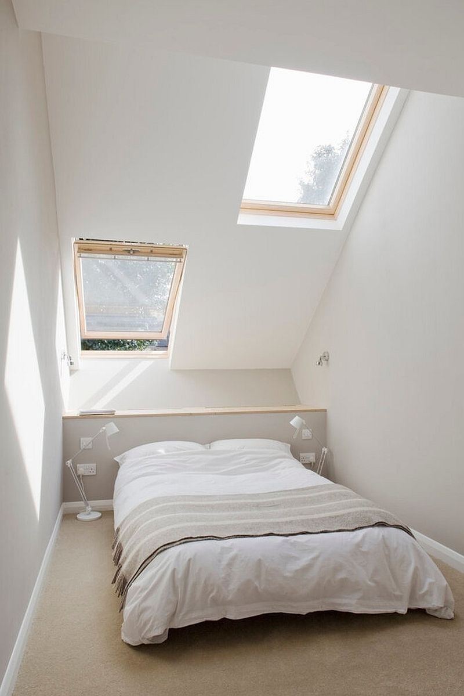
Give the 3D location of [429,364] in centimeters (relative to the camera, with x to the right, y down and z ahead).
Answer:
(111, 9, 297)

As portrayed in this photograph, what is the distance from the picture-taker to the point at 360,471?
3.81m

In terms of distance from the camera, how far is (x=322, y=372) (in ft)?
14.6

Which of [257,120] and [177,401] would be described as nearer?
[257,120]

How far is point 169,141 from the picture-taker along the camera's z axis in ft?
10.4

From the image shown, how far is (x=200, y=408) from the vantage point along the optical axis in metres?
4.46

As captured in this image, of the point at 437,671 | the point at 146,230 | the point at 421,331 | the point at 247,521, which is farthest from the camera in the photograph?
the point at 146,230

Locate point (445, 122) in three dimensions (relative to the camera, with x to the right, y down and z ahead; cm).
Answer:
(114, -120, 283)

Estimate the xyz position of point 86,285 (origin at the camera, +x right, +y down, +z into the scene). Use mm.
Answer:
(-1186, -505, 4309)

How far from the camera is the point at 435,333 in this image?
2.92 metres

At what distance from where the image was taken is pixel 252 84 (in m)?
2.92

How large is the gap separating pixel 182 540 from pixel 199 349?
2572 millimetres

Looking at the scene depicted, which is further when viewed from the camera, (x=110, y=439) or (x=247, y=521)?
(x=110, y=439)

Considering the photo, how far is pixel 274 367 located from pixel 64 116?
115 inches

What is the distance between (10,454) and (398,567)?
1672mm

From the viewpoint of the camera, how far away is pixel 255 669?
1913 millimetres

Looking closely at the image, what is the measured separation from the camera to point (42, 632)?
2164 mm

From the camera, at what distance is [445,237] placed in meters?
2.84

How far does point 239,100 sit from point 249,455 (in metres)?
2.27

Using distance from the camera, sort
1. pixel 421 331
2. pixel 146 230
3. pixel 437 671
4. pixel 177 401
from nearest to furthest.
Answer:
1. pixel 437 671
2. pixel 421 331
3. pixel 146 230
4. pixel 177 401

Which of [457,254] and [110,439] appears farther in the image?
[110,439]

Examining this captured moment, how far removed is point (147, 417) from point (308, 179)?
214cm

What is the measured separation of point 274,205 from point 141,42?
1.97 m
